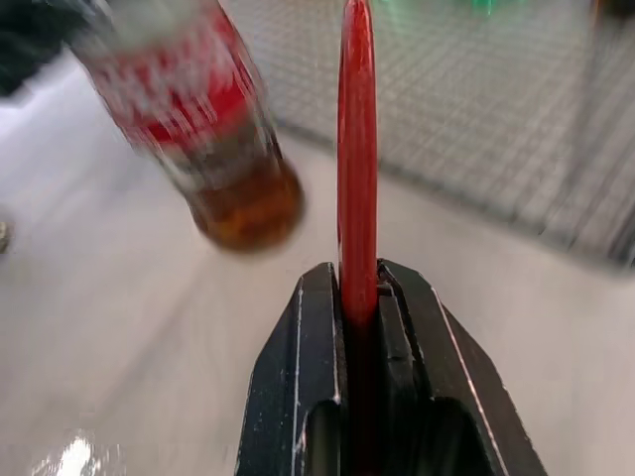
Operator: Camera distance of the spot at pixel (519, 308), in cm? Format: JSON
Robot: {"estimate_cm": 14.6}
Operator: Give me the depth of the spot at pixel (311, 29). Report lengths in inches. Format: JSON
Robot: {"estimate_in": 12.0}
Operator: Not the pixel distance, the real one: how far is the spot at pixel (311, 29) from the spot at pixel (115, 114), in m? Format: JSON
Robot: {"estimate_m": 0.217}
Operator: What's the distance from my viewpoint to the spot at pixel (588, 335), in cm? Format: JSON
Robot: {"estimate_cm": 13.5}
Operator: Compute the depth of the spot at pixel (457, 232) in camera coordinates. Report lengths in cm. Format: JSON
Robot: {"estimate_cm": 17.3}
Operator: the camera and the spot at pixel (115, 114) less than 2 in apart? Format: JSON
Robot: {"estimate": false}
